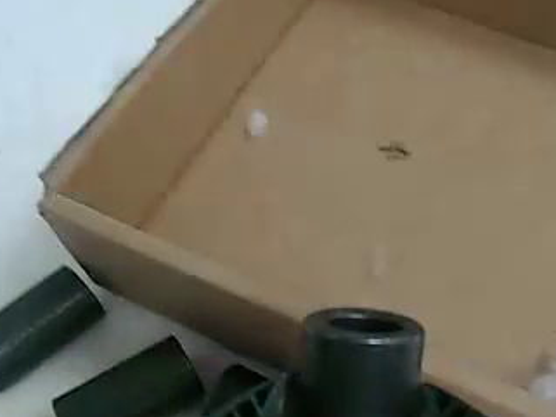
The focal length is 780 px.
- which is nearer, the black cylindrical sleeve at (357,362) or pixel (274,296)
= black cylindrical sleeve at (357,362)
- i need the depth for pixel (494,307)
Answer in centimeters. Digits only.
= 22.1
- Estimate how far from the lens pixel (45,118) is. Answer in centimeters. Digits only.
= 28.9
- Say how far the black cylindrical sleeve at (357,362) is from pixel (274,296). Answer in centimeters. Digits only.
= 6.6
